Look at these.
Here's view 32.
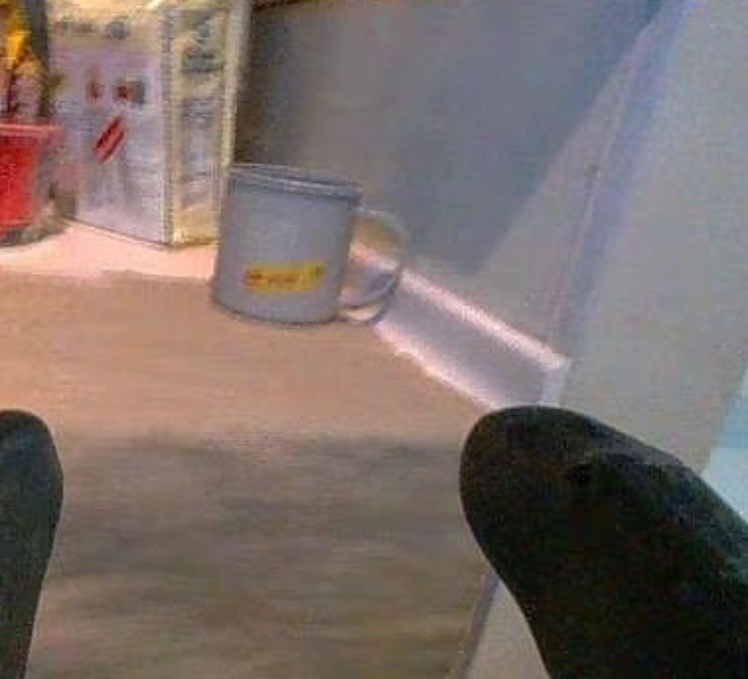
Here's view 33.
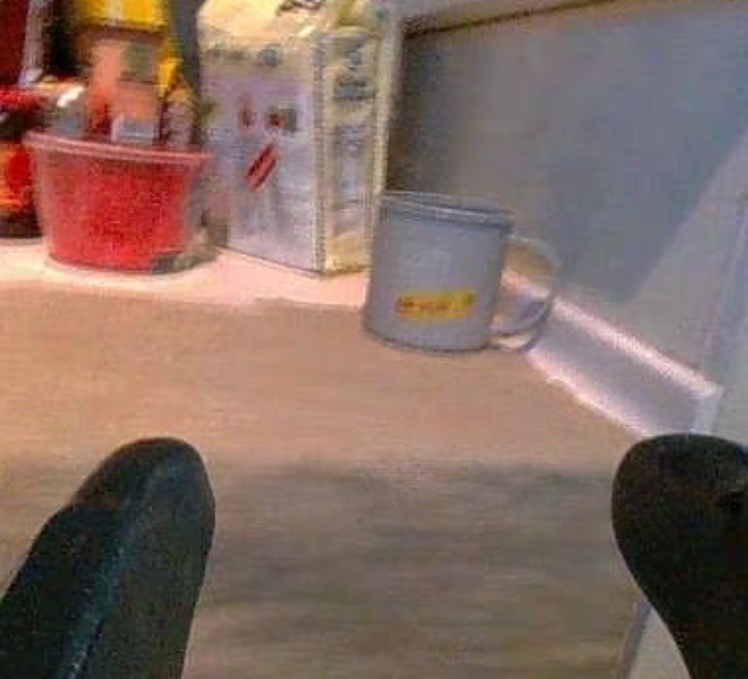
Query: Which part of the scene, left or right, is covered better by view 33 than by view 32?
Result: left
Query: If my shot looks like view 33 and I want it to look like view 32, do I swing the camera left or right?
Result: right
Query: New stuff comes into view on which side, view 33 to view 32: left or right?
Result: right
